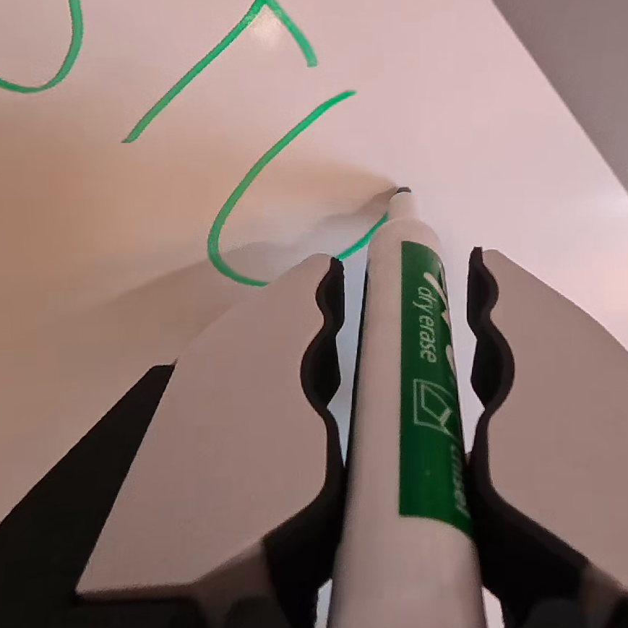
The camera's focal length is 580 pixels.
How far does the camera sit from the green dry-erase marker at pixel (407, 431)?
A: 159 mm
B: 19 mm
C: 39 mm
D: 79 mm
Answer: D
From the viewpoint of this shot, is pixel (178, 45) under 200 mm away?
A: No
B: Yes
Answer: B
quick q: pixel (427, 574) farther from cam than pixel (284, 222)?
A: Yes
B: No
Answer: B
